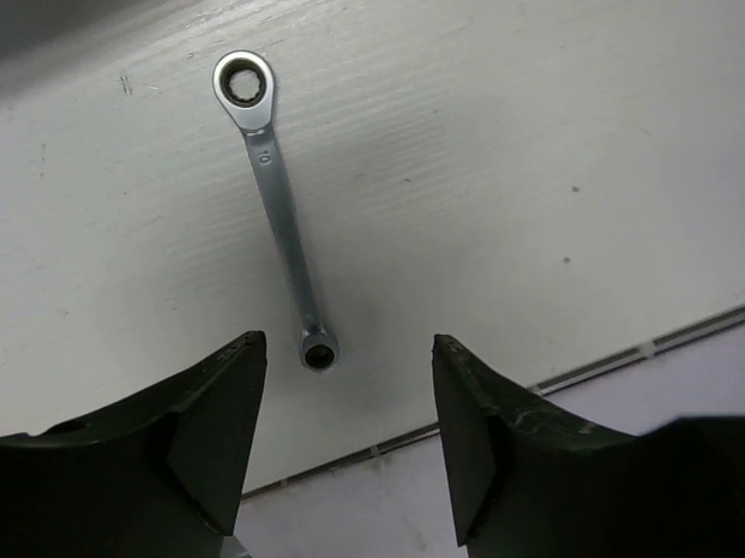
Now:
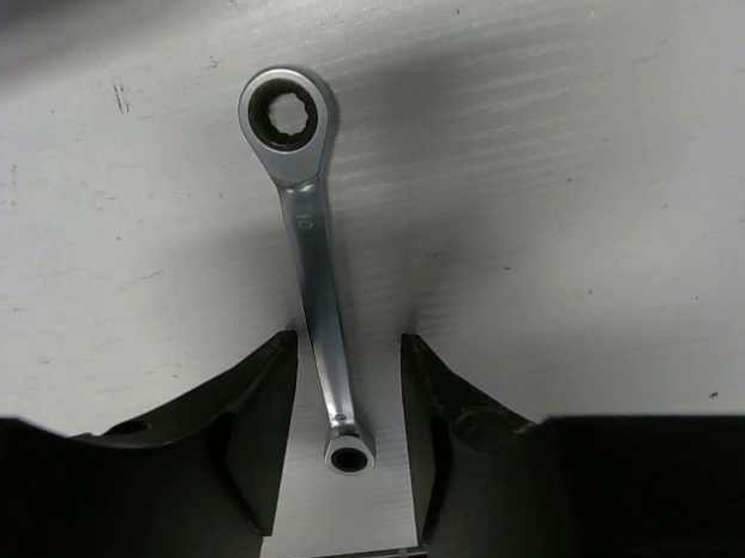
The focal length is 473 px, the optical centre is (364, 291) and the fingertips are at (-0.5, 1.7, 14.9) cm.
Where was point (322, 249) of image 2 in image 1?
[280, 179]
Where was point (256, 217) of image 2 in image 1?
[229, 163]
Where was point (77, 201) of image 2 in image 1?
[93, 166]
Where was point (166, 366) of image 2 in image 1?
[165, 301]
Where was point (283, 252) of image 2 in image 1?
[252, 188]
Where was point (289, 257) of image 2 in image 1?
[256, 190]
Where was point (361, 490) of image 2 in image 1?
[332, 387]
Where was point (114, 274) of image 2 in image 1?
[122, 224]
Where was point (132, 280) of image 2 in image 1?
[137, 227]
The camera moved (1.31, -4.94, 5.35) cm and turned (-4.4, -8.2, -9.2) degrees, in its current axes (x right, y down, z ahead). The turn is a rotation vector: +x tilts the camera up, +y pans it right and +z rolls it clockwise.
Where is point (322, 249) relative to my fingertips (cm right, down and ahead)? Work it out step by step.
Match in image 1: (280, 179)
Lens distortion: small
Without the rotation = (280, 179) rotated by (4.4, 8.2, 9.2) degrees = (369, 135)
Disparity in y = 135 − 249 = -114 px
Pixels from centre = 135 − 291 = -156 px
Depth = (focal length × move down − pixels from centre × move ahead) / disparity = (473 × (-4.94) − (-156) × 5.35) / (-114) = (-2336.62 − (-834.6)) / (-114) = -1502.02 / (-114) = 13.2 cm
Right of the camera = (x − centre x) × depth / focal length = (322 − 364) × 13.2 / 473 = -1.2 cm
Down from the camera = (y − centre y) × depth / focal length = (249 − 291) × 13.2 / 473 = -1.2 cm
From the fingertips = (right, down, depth) − fingertips = (-1.2, -1.2, 13.2) − (-0.5, 1.7, 14.9) = (-0.7, -2.9, -1.7) cm
Is that point where the fingertips would close? no
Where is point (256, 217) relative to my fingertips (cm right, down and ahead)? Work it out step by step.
Match in image 1: (229, 163)
Lens distortion: small
Without the rotation = (229, 163) rotated by (4.4, 8.2, 9.2) degrees = (322, 113)
Disparity in y = 113 − 217 = -104 px
Pixels from centre = 113 − 291 = -178 px
Depth = (focal length × move down − pixels from centre × move ahead) / disparity = (473 × (-4.94) − (-178) × 5.35) / (-104) = (-2336.62 − (-952.3)) / (-104) = -1384.32 / (-104) = 13.3 cm
Right of the camera = (x − centre x) × depth / focal length = (256 − 364) × 13.3 / 473 = -3.0 cm
Down from the camera = (y − centre y) × depth / focal length = (217 − 291) × 13.3 / 473 = -2.1 cm
From the fingertips = (right, down, depth) − fingertips = (-3.0, -2.1, 13.3) − (-0.5, 1.7, 14.9) = (-2.5, -3.8, -1.6) cm
Is that point where the fingertips would close? no
